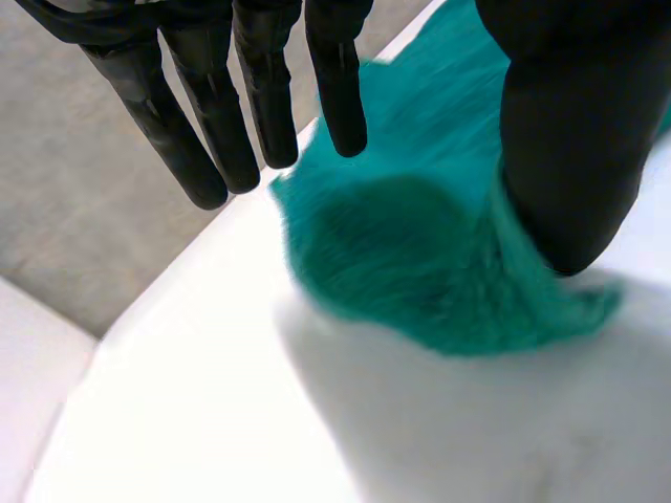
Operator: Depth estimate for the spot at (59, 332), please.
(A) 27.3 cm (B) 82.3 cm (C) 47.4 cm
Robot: C
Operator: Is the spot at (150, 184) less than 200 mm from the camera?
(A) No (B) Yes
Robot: A
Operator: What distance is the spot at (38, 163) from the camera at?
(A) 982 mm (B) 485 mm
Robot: B
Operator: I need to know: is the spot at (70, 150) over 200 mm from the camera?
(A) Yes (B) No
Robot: A
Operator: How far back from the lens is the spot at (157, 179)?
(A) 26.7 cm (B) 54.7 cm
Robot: B
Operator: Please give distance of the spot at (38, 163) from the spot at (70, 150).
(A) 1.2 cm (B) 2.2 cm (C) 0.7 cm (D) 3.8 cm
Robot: D
